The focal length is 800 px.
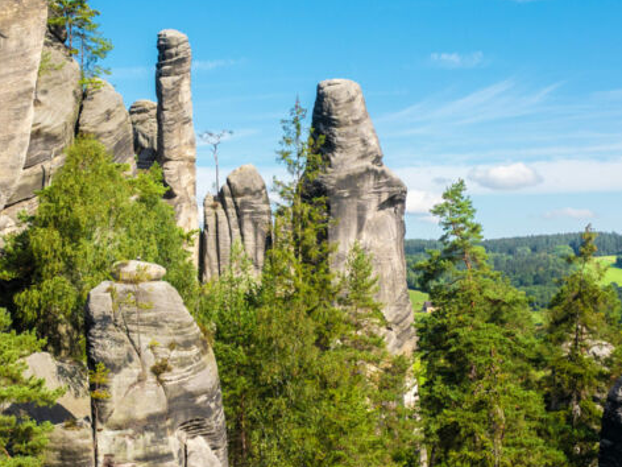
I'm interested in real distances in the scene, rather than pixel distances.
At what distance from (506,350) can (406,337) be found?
65.1ft

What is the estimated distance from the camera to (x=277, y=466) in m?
24.0

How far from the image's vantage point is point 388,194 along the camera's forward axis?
137 ft

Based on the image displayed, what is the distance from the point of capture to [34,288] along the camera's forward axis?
2434 centimetres

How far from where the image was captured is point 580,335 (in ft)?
85.2

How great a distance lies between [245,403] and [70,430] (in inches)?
258

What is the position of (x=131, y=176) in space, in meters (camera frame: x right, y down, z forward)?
(-7.54, -2.39, 33.50)

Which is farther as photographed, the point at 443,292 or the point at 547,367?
the point at 443,292

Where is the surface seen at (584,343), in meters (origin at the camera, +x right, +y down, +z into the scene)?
(8.88, 3.58, 25.75)

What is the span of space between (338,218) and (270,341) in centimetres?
1542

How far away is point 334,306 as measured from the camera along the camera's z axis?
3170 cm

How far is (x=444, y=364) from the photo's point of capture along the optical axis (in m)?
26.9

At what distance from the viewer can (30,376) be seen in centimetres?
1965

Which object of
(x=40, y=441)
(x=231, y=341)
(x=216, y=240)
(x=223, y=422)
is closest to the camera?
(x=40, y=441)

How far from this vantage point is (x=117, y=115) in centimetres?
3488

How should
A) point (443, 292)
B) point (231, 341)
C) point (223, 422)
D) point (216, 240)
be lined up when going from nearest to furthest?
point (223, 422)
point (231, 341)
point (443, 292)
point (216, 240)

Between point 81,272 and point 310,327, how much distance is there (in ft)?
24.1

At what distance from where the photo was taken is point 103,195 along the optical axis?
2529 centimetres

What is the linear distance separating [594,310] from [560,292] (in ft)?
6.35

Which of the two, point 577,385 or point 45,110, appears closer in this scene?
point 577,385

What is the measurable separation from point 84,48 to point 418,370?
22.3 metres

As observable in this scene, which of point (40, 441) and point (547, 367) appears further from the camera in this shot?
point (547, 367)

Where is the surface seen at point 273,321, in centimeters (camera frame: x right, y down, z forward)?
(-118, 277, 2505)
